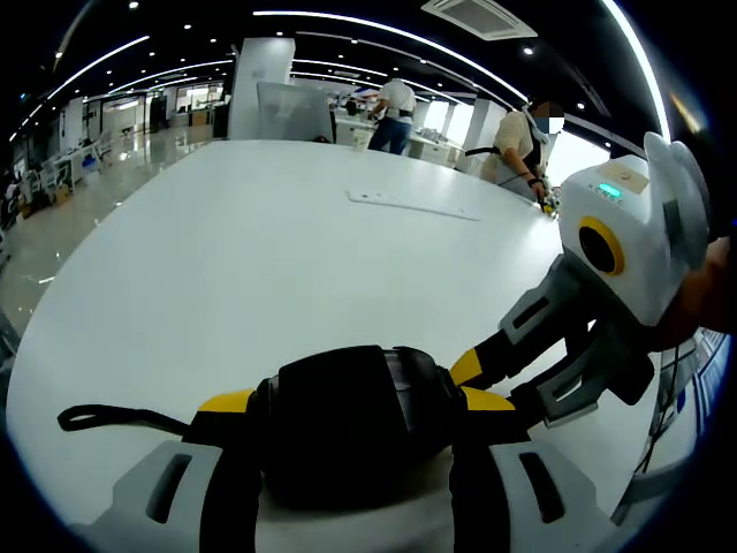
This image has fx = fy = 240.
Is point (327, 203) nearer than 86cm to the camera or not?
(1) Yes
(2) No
(1)
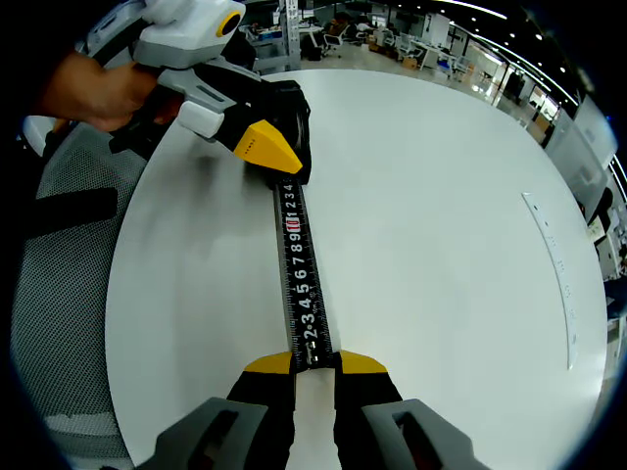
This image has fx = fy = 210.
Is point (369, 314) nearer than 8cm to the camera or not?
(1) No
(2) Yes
(1)
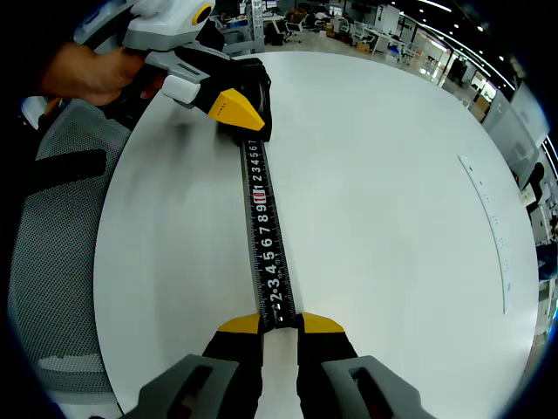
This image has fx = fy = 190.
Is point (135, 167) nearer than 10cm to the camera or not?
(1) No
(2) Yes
(1)
